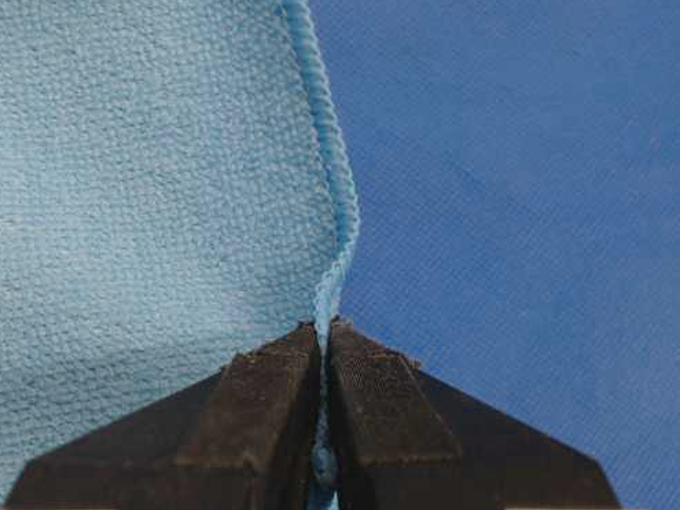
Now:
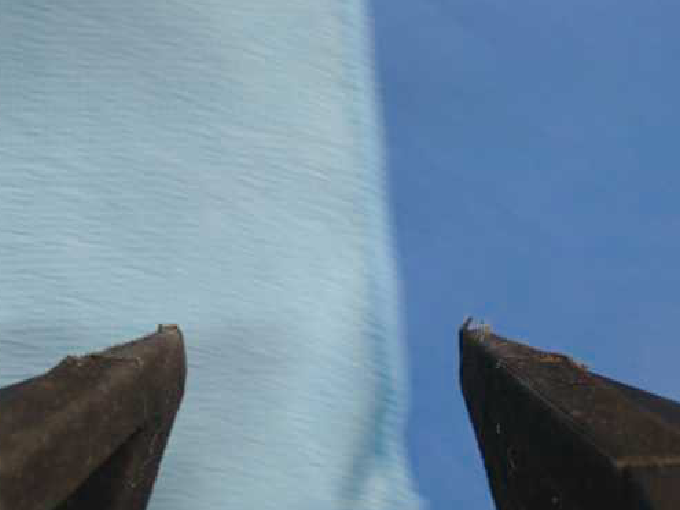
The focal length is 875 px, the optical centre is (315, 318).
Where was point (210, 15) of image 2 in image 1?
out of view
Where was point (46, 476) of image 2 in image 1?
on the gripper
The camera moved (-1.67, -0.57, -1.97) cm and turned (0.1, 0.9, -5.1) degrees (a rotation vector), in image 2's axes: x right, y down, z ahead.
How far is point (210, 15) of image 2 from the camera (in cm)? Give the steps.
In image 1: out of view, so can't triangulate
Depth by eye ≈ 20.0 cm
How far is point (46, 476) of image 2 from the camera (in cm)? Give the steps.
In image 1: it moves with the camera, so can't triangulate
Depth by eye ≈ 9.3 cm
